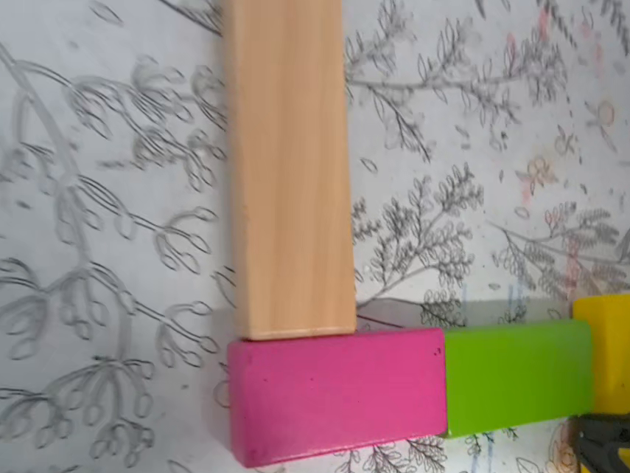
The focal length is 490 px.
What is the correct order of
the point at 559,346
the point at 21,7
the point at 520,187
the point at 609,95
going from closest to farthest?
the point at 21,7, the point at 559,346, the point at 520,187, the point at 609,95

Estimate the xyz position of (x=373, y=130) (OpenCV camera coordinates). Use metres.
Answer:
(0.018, -0.029, 0.156)

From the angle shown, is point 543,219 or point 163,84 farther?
point 543,219

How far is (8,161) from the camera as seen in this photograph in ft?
0.386

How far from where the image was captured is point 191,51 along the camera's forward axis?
0.138 meters

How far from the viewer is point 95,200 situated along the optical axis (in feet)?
0.405

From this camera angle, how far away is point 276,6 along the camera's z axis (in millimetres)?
132

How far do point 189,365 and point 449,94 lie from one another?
115 mm

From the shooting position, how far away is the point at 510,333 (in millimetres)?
150

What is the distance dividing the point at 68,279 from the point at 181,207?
3.2cm

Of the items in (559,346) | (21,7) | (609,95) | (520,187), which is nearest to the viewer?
(21,7)

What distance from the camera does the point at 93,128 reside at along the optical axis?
12.6cm

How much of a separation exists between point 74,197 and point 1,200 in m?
0.015

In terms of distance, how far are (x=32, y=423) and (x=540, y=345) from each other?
0.471 ft

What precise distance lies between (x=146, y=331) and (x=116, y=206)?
0.097ft

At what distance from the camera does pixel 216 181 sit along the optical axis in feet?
0.443

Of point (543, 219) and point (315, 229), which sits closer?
point (315, 229)

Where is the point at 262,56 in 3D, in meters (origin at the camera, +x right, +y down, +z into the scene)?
(-0.012, -0.040, 0.129)

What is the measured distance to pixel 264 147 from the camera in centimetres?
12.6

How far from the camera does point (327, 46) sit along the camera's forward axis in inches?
5.35

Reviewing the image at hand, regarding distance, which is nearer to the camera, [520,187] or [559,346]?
[559,346]

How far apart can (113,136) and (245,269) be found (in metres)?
0.044

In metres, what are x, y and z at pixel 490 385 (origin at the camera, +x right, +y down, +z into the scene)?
(0.053, 0.043, 0.144)
